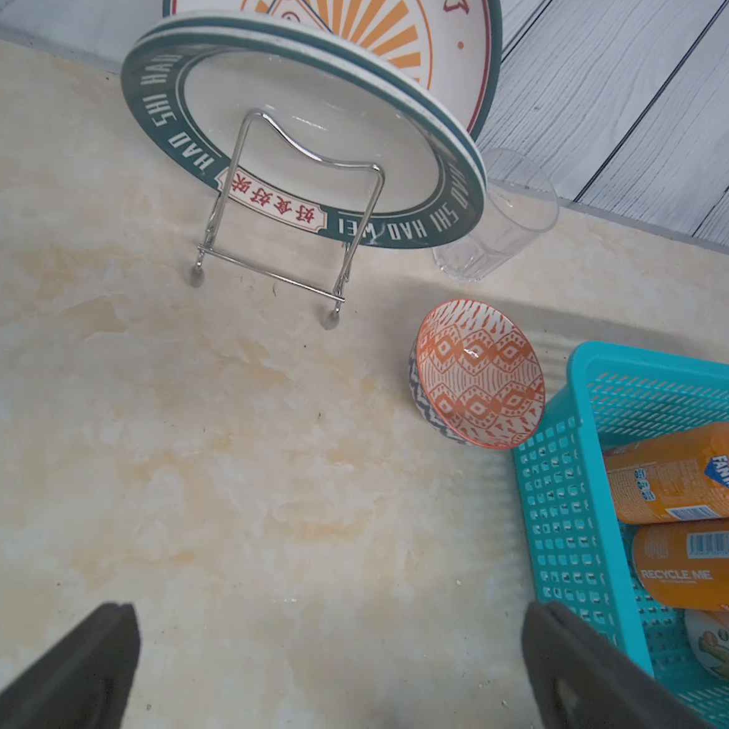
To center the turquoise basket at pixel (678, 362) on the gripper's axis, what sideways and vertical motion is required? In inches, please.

11.0 to the right, then 2.0 down

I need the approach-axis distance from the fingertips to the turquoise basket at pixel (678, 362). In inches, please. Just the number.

9.0

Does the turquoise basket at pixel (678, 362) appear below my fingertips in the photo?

no

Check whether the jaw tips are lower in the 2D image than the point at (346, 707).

no

